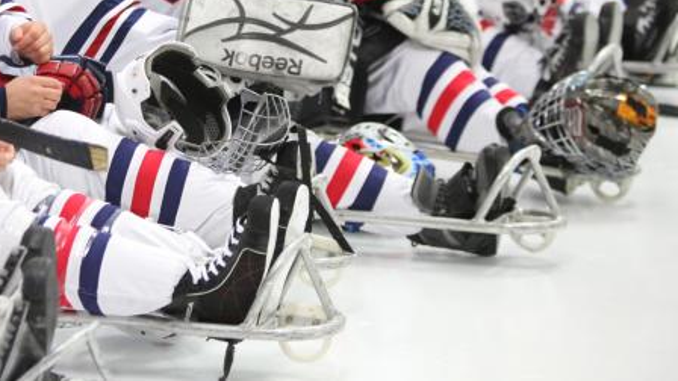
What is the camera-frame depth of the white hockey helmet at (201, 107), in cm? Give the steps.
Edges: (118, 71), (273, 148)
Real size parallel to the image plane: about 36.0 cm
Size in pixels = sqrt((273 - 118)^2 + (148 - 71)^2) = 173 px
Focal length: about 3710 px
Distance = focal length * real size / size in pixels = 3710 * 36.0 / 173 = 772.0 cm
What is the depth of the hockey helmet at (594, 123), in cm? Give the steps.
Edges: (528, 119), (658, 119)
Real size parallel to the image plane: about 32.5 cm
Size in pixels = 658 - 528 = 130 px
Distance = focal length * real size / size in pixels = 3710 * 32.5 / 130 = 927.5 cm
